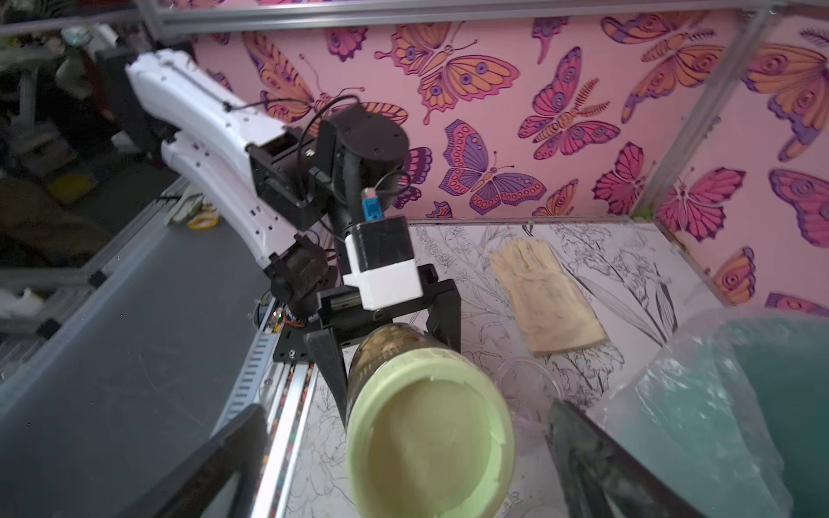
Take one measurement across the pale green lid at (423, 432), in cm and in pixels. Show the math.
Real size ≈ 8.3 cm
Edges: (347, 432), (513, 432)
Apparent size = 513 − 347 = 166 px
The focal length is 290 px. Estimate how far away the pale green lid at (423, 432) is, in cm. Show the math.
Distance from the camera = focal length × real size ÷ apparent size = 290 × 8.3 ÷ 166 = 14.5 cm
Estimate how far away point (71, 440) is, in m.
0.42
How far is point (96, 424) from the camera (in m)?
0.43
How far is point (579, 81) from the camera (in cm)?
56.4
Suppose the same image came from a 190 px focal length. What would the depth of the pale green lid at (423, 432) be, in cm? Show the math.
Distance from the camera = focal length × real size ÷ apparent size = 190 × 8.3 ÷ 166 = 9.5 cm
